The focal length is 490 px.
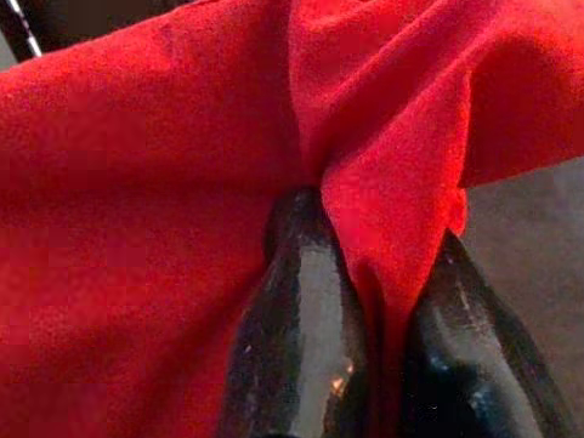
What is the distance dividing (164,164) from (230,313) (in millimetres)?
32

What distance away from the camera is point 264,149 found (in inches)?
3.75

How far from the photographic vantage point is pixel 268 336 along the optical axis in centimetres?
5.5

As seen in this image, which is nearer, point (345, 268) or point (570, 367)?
point (345, 268)

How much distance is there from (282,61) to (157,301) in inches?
2.03

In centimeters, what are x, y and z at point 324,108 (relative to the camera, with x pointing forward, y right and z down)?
(7.4, 0.5, -1.7)

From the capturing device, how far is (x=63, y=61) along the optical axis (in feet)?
0.30

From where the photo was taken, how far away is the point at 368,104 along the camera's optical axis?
7.0 centimetres

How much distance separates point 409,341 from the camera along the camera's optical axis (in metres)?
0.06

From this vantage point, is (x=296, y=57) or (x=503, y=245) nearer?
(x=296, y=57)

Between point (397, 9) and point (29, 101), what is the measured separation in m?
0.07

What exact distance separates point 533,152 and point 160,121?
0.06 metres

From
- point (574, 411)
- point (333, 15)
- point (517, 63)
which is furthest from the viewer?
point (574, 411)

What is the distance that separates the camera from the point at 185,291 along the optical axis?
9.8cm

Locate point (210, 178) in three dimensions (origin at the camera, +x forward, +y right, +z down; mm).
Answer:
(98, -16, -8)

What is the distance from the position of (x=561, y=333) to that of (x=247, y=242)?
12.55 inches

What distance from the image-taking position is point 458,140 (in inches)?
2.39

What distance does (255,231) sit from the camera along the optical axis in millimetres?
101

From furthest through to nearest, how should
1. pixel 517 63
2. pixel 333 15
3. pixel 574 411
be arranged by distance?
pixel 574 411, pixel 333 15, pixel 517 63

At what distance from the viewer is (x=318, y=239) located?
6.6 centimetres

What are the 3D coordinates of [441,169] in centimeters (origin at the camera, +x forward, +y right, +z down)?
(6.1, 1.9, -0.6)

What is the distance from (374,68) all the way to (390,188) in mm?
17

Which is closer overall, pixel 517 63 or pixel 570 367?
pixel 517 63
